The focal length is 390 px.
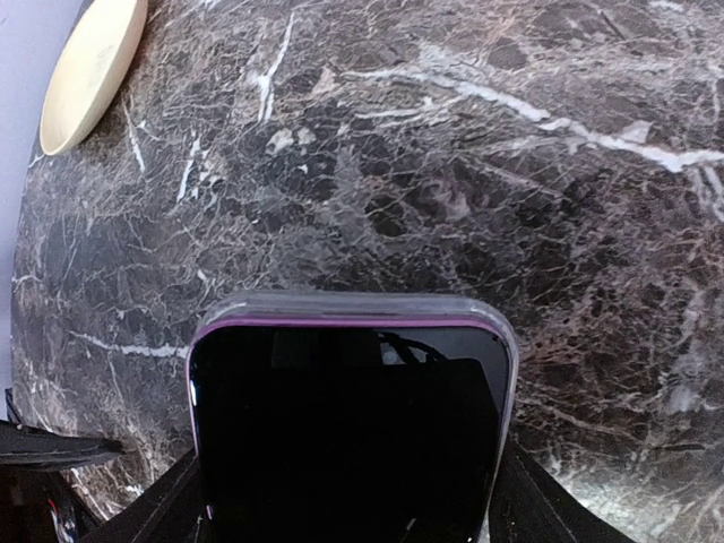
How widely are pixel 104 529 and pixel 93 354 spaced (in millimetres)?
262

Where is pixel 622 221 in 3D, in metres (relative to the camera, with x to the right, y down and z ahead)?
(0.093, -0.018, 0.110)

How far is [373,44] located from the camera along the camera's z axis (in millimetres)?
159

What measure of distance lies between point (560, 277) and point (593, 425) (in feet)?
0.178

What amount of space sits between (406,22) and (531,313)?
0.451 ft

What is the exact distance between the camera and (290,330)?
0.076m

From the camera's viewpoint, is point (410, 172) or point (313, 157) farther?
point (313, 157)

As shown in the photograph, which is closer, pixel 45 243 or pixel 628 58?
pixel 628 58

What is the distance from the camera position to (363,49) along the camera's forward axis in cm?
16.2

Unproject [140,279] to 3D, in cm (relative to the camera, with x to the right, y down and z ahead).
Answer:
(-13.7, 0.5, 22.8)

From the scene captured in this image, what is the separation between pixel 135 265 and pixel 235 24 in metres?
0.172

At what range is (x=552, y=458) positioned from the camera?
115 millimetres

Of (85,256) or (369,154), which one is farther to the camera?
(85,256)

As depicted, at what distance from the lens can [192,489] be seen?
0.080 metres

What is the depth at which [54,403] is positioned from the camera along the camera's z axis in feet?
1.007

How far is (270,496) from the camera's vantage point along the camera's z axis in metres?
0.081

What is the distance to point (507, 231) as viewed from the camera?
13.0cm

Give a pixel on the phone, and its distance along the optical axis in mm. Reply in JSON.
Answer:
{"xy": [352, 430], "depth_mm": 79}
